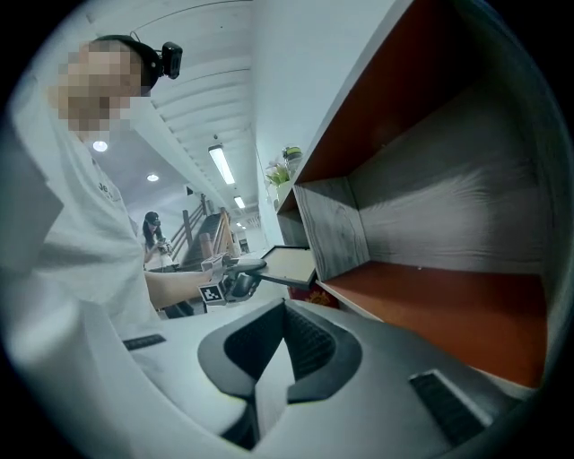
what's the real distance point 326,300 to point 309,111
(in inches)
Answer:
25 inches.
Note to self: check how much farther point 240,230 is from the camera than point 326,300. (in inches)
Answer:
139 inches.
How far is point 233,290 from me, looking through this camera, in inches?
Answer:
13 inches.
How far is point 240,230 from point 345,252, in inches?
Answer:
160 inches.
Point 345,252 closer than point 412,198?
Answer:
No.
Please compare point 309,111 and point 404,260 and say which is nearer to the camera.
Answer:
Point 404,260.
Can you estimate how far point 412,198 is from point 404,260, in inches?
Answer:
4 inches.
